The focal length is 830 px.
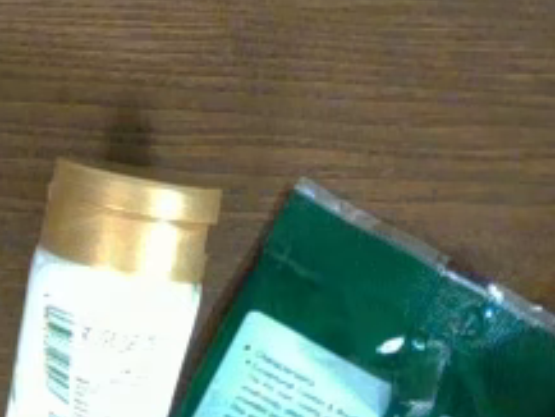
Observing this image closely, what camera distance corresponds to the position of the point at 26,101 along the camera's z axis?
25.6 cm

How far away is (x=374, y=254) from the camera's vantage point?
27.7 cm

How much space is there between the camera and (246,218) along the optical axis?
273 millimetres

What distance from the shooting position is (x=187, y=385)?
266 mm

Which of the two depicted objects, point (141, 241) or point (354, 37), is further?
point (354, 37)

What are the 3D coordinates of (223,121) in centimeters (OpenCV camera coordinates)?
(-1.8, -2.8, 27.0)

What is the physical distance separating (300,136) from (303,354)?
6.9 centimetres

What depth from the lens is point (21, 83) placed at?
0.26 metres

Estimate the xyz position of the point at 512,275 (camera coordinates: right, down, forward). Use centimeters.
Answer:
(7.5, 2.2, 29.2)

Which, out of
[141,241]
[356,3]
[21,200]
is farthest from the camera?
[356,3]

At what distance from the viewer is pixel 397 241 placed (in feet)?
0.92

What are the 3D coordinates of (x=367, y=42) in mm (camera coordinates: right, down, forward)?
(28, -54, 279)

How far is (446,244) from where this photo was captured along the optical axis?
28.7cm

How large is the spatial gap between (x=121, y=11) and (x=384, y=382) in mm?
144

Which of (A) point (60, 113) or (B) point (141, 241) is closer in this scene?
(B) point (141, 241)

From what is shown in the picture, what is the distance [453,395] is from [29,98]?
165mm

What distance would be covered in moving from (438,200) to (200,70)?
89 millimetres

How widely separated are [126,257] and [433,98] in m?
0.12

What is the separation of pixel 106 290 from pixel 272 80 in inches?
3.82

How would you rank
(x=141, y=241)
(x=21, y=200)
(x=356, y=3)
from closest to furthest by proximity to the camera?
(x=141, y=241), (x=21, y=200), (x=356, y=3)

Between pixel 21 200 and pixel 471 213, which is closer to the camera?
pixel 21 200

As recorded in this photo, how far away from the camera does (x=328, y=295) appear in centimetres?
27.3

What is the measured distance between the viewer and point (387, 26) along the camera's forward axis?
0.28 metres
